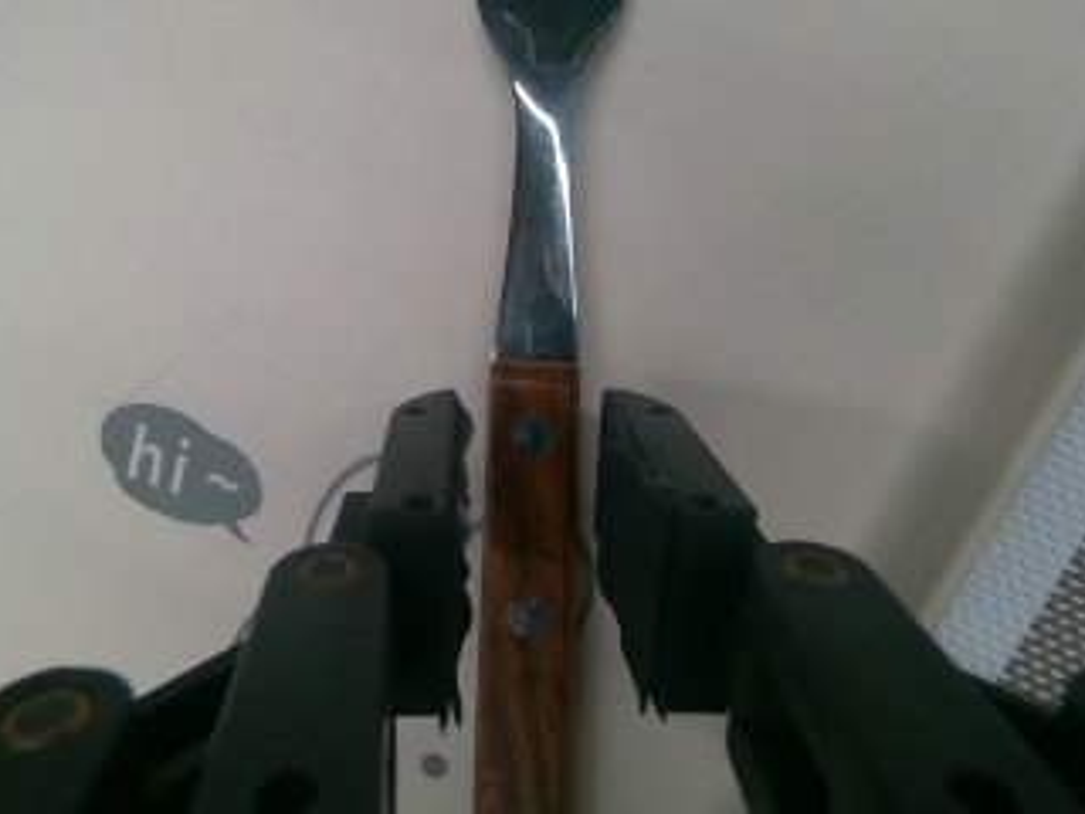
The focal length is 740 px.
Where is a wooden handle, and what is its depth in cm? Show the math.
Location: (530, 537)
Edges: (484, 587), (575, 590)
Size in the image = √((575 − 484)² + (590 − 587)²) = 91 px
True size ≈ 1.1 cm
Depth = focal length × true size ÷ size in the image = 740 × 1.1 ÷ 91 = 8.9 cm
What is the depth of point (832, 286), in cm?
10.8
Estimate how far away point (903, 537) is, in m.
0.111
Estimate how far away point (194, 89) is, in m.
0.123
